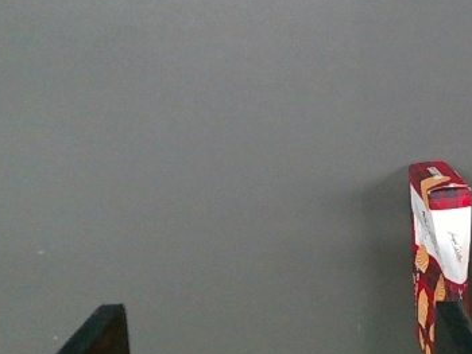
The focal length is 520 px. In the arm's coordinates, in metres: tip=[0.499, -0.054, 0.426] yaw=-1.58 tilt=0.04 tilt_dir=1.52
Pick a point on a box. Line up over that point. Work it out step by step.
Box: at (441, 197)
Going straight down, the gripper lands at: (316, 124)
Gap right in the picture ~ 0.120 m
Gap up in the picture ~ -0.056 m
Picture right, in the arm's axes = (cos(yaw), sin(yaw)) = (cos(-1.58), sin(-1.58)) = (-0.009, -1.000)
Picture up, in the arm's axes = (-sin(yaw), cos(yaw)) = (1.000, -0.009)
Move = gap right * picture right + gap up * picture up = 0.120 * (-0.009, -1.000) + (-0.056) * (1.000, -0.009) = (-0.057, -0.119) m
Goal = tip + move = (0.499, -0.054) + (-0.057, -0.119) = (0.442, -0.173) m
Distance to move = sqrt((-0.057)**2 + (-0.119)**2) = 0.132 m
Lined up before the move (within 0.02 m)? 0.132 >= 0.02, so no
